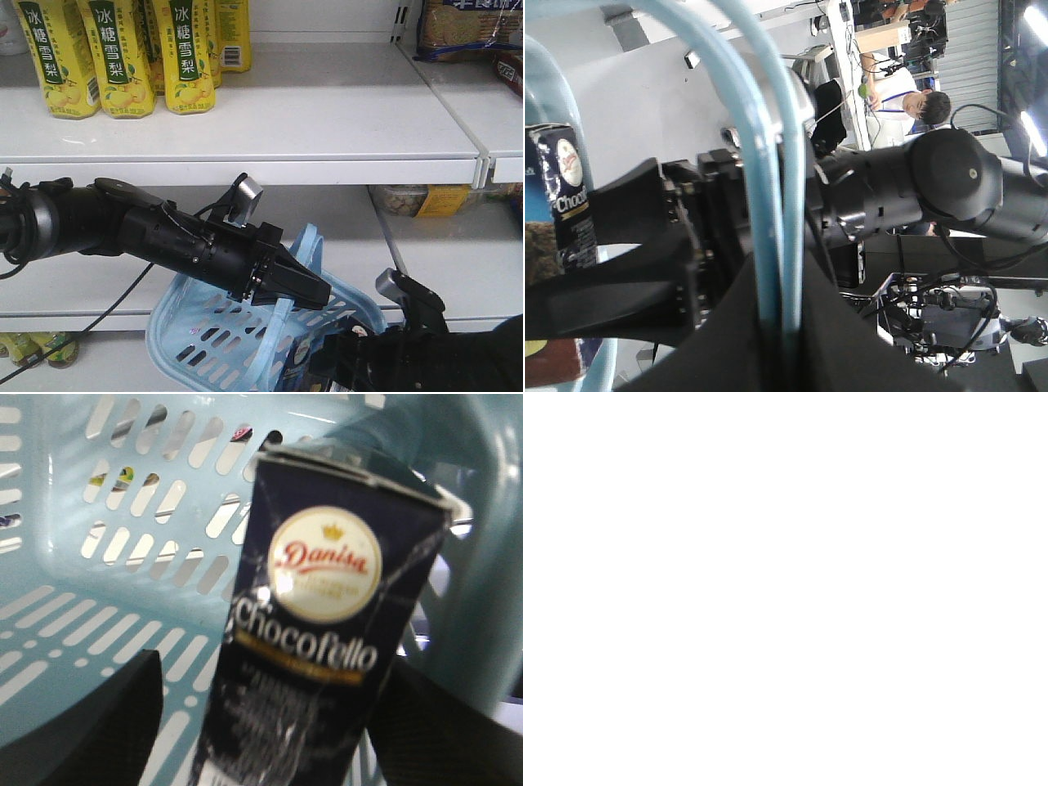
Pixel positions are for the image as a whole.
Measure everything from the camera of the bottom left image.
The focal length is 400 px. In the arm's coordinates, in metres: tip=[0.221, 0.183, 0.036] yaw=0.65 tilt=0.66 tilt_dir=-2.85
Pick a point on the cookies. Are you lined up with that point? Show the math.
Cookies: pixel (323, 631)
Going straight down, the gripper lands at: (262, 676)
Error right in the image: about 0.028 m
Error up in the image: about 0.023 m
Image right, in the arm's axes = (cos(yaw), sin(yaw)) = (cos(0.65), sin(0.65)) = (0.796, 0.605)
Image up, in the arm's axes = (-sin(yaw), cos(yaw)) = (-0.605, 0.796)
Move = error right * image right + error up * image up = 0.028 * (0.796, 0.605) + 0.023 * (-0.605, 0.796) = (0.008, 0.035) m
Goal = tip + move = (0.221, 0.183) + (0.008, 0.035) = (0.229, 0.218) m
Length of the move = sqrt(0.008^2 + 0.035^2) = 0.036 m
Lined up (within 0.02 m)? 0.036 >= 0.02, so no
